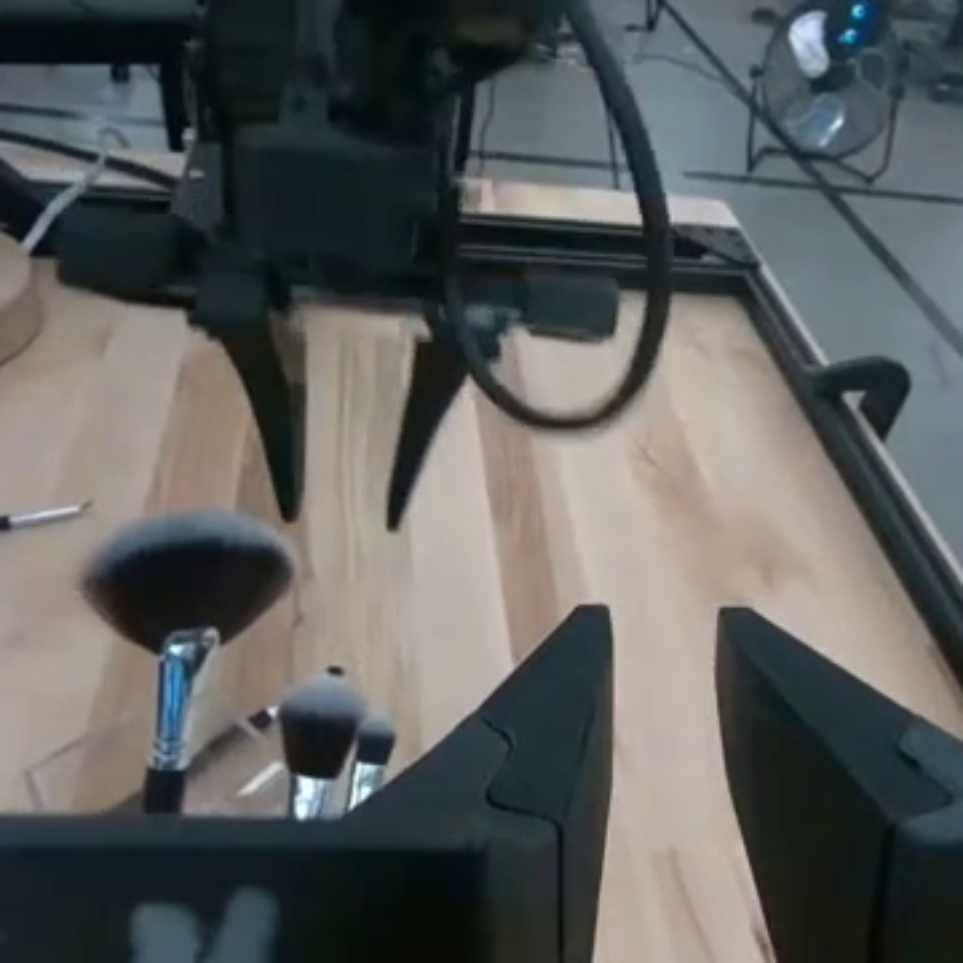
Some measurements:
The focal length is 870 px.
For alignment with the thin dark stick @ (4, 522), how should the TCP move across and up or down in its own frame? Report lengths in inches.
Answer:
left: 11.2 and down: 4.1
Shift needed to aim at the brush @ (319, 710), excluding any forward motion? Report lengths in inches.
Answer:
left: 3.4 and down: 3.6
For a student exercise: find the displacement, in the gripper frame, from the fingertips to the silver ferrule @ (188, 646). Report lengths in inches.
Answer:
left: 5.2, down: 3.3 and forward: 5.3
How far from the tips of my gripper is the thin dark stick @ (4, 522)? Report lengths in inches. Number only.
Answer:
16.2
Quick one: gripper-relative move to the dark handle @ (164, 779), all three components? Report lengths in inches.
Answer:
left: 5.5, down: 4.9 and forward: 4.8
